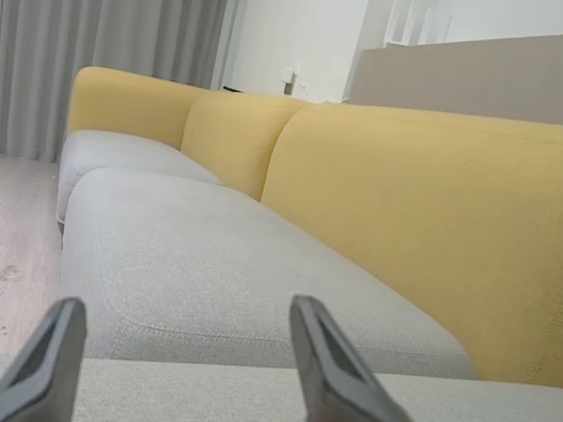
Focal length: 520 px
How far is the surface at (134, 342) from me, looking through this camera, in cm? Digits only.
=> 58.1
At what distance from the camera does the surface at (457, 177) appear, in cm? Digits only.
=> 97.8
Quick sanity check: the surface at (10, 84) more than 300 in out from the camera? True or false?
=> false
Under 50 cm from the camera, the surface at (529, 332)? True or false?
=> false
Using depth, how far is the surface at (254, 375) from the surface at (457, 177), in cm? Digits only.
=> 65.2
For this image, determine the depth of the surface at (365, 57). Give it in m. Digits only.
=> 1.940
